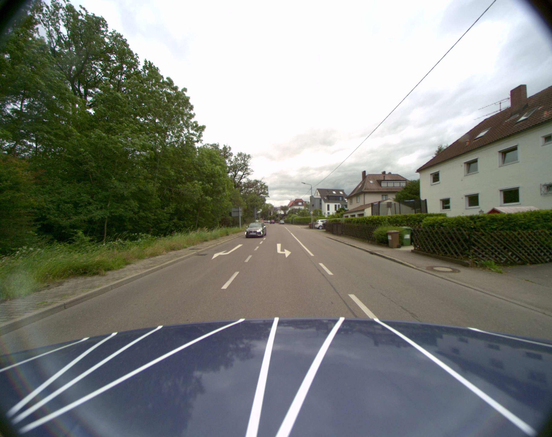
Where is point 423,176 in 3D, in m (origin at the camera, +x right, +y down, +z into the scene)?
(16.23, -4.89, 21.52)

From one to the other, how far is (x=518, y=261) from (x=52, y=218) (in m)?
19.4

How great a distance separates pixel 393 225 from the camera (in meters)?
11.8

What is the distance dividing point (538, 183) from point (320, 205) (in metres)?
60.7

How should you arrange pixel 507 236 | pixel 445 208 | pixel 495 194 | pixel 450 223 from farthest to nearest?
1. pixel 445 208
2. pixel 495 194
3. pixel 450 223
4. pixel 507 236

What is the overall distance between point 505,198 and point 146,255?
24702 millimetres

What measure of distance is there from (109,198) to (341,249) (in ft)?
49.5

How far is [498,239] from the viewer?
607 centimetres

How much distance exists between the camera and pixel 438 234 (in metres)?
7.24

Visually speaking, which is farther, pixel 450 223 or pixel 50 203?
pixel 50 203

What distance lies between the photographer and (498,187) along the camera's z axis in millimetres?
14181

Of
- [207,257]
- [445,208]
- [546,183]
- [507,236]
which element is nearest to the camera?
[507,236]

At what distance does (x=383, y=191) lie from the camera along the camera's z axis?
36041 mm

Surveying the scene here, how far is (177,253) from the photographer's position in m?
10.1

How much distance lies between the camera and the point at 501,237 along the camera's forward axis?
5.89m

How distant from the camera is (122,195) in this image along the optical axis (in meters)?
13.5

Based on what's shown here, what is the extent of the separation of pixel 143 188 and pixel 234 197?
3235cm

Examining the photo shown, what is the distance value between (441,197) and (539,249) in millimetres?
15813

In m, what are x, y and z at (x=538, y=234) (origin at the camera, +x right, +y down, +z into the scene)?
(8.14, 0.42, 6.05)

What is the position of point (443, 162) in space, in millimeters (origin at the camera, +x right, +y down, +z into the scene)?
(15886, -5579, 18526)

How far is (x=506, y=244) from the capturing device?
19.4 ft

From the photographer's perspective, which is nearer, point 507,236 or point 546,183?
point 507,236

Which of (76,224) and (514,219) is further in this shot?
(76,224)
